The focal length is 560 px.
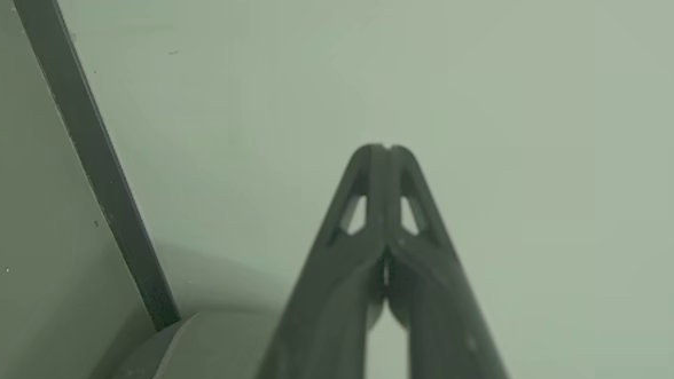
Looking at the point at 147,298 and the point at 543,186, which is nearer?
the point at 543,186

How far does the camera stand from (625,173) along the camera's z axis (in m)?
0.638

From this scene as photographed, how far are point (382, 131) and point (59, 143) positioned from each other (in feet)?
1.350

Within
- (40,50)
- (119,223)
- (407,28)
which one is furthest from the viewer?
(119,223)

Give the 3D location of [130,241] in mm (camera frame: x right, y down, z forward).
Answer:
(-289, 73, 810)

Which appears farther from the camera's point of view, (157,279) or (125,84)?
(157,279)

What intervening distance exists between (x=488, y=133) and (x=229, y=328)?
1.588 ft

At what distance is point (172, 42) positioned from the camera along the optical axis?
25.01 inches

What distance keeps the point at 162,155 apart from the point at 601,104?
537 millimetres

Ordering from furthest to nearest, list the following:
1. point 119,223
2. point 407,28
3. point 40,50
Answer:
point 119,223 > point 40,50 > point 407,28

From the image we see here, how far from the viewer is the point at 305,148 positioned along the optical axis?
0.686 metres

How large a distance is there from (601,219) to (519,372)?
29.7cm

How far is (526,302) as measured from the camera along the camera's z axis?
0.768m

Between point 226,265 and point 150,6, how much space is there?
14.58 inches

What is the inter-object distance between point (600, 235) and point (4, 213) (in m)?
0.710

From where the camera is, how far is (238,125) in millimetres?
683

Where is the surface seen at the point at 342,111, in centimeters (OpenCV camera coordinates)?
(0.8, -9.1, 65.2)

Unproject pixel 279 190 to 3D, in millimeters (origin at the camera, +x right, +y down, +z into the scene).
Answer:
(-72, 2, 726)

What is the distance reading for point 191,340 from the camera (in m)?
0.827

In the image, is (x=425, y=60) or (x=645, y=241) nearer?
(x=425, y=60)

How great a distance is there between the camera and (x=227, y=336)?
83.0 centimetres

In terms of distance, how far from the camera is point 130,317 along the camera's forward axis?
85.7 cm

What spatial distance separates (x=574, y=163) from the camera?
0.643m
